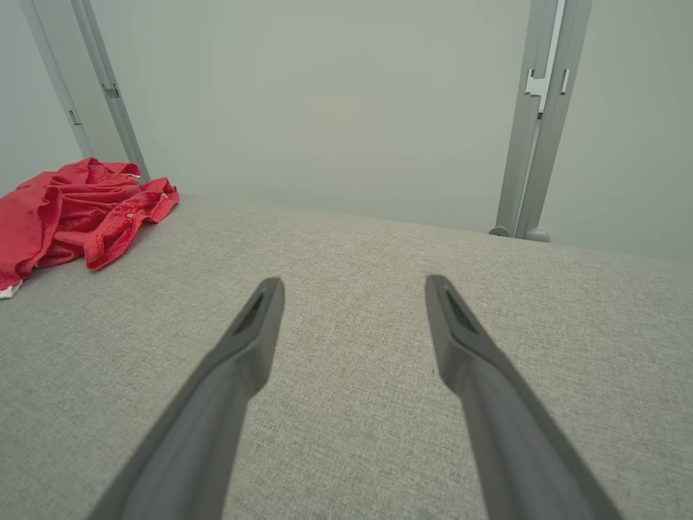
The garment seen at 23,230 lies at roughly 37.6cm from the camera.
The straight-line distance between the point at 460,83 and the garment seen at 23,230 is 63.9cm.
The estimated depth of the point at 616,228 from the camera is 59.7cm.
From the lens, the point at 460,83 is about 58.2cm away.
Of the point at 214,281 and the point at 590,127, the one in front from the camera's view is the point at 214,281.
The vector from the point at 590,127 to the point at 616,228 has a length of 18.0cm.
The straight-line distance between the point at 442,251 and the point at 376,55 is 43.2cm.
